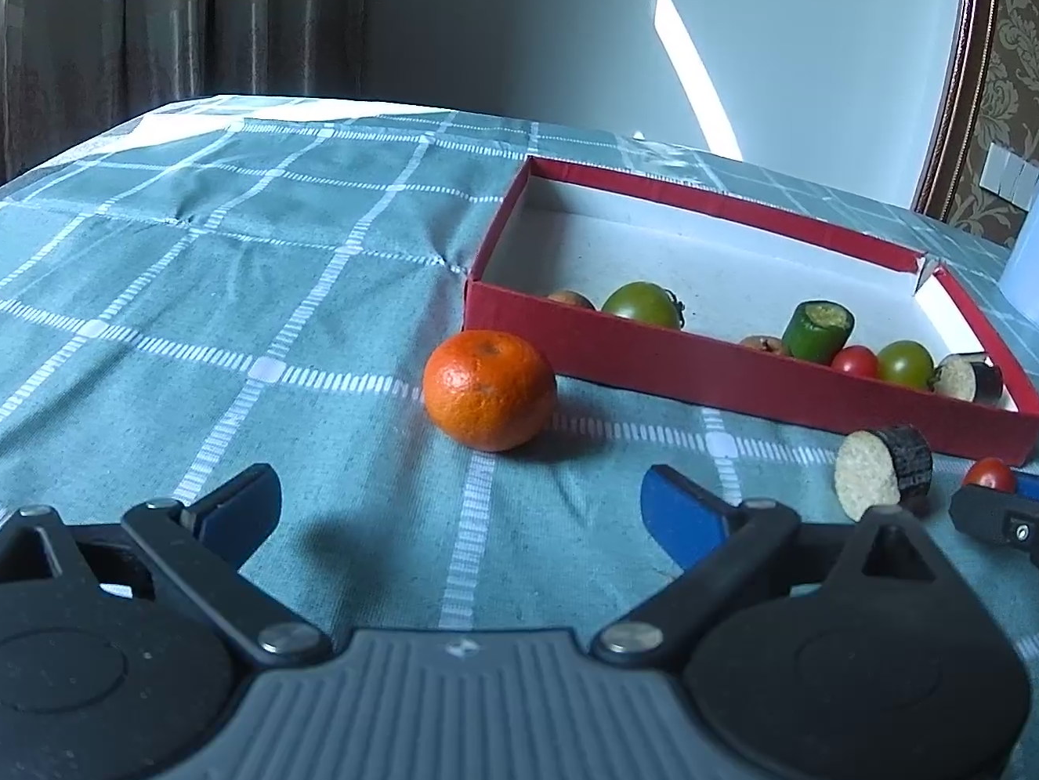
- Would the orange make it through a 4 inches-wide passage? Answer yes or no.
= yes
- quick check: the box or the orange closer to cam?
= orange
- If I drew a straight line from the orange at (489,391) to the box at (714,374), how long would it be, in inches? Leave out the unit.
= 3.8
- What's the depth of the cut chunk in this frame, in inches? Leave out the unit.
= 6.4
